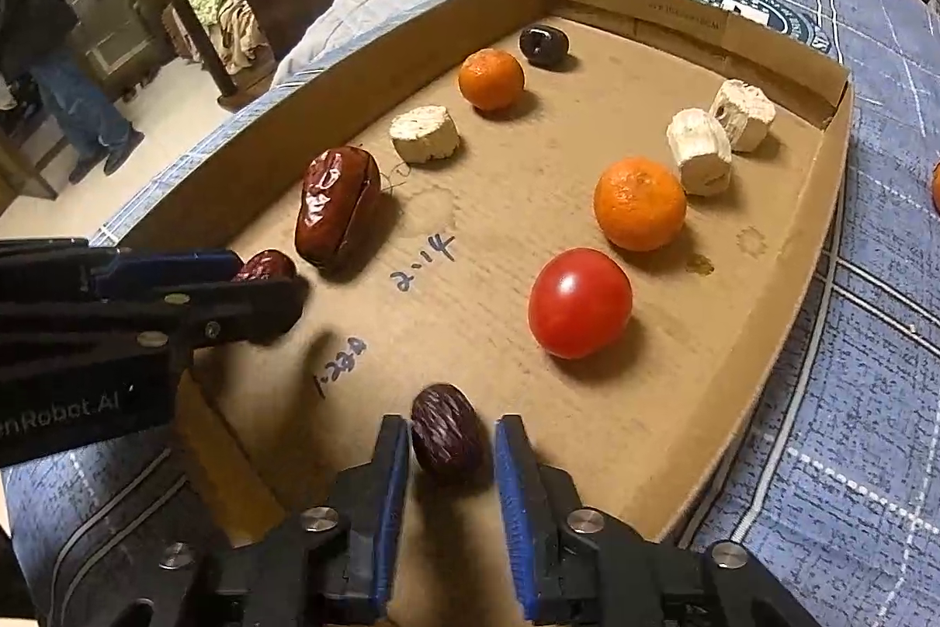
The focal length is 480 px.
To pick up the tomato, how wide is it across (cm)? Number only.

3.0

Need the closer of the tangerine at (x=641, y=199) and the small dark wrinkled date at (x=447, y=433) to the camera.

small dark wrinkled date

